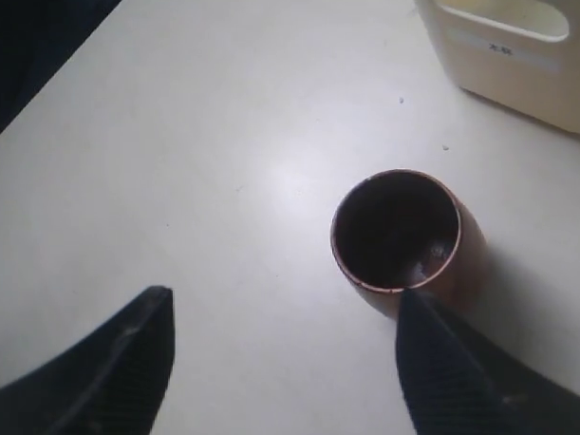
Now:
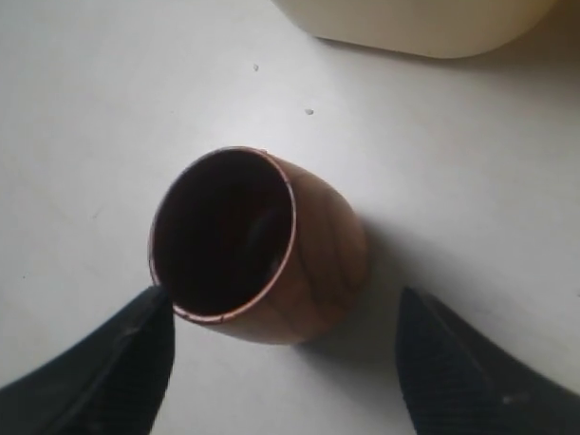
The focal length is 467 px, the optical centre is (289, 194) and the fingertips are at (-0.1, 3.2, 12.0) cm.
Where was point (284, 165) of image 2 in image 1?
[452, 194]
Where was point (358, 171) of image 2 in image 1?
[483, 207]
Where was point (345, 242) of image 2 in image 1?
[480, 260]
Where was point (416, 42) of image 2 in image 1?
[553, 115]
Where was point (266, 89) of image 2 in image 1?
[408, 120]
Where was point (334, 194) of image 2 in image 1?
[475, 222]
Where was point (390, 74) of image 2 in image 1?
[521, 133]
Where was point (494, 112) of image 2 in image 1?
out of view
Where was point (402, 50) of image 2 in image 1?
[537, 117]
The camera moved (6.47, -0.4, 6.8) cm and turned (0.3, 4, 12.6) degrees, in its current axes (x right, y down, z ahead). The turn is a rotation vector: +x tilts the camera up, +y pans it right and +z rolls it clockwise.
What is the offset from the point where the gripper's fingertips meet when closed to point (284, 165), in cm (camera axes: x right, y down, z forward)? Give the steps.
In image 1: (452, 194)
Lens distortion: small
With the camera's turn undone = (452, 194) rotated by (-0.3, -4, -12.6) degrees = (413, 165)
Parallax in x = 413 − 284 = 129 px
Pixels from centre = 413 − 289 = 124 px
Depth = (focal length × move right − pixels from centre × move ahead) / parallax = (467 × 6.47 − 124 × 6.8) / 129 = (3021.49 − 843.2) / 129 = 2178.29 / 129 = 16.9 cm
Right of the camera = (x − centre x) × depth / focal length = (284 − 289) × 16.9 / 467 = -0.2 cm
Down from the camera = (y − centre y) × depth / focal length = (165 − 194) × 16.9 / 467 = -1.0 cm
Offset = (right, down, depth) − fingertips = (-0.2, -1.0, 16.9) − (-0.1, 3.2, 12.0) = (-0.1, -4.2, 4.9) cm
Between the fingers? no
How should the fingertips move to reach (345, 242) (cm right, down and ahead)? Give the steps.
In image 1: (480, 260)
Lens distortion: small
With the camera's turn undone = (480, 260) rotated by (-0.3, -4, -12.6) degrees = (453, 222)
Parallax in x = 453 − 345 = 108 px
Pixels from centre = 453 − 289 = 164 px
Depth = (focal length × move right − pixels from centre × move ahead) / parallax = (467 × 6.47 − 164 × 6.8) / 108 = (3021.49 − 1115.2) / 108 = 1906.29 / 108 = 17.7 cm
Right of the camera = (x − centre x) × depth / focal length = (345 − 289) × 17.7 / 467 = 2.1 cm
Down from the camera = (y − centre y) × depth / focal length = (242 − 194) × 17.7 / 467 = 1.8 cm
Offset = (right, down, depth) − fingertips = (2.1, 1.8, 17.7) − (-0.1, 3.2, 12.0) = (2.2, -1.4, 5.7) cm
Between the fingers? no
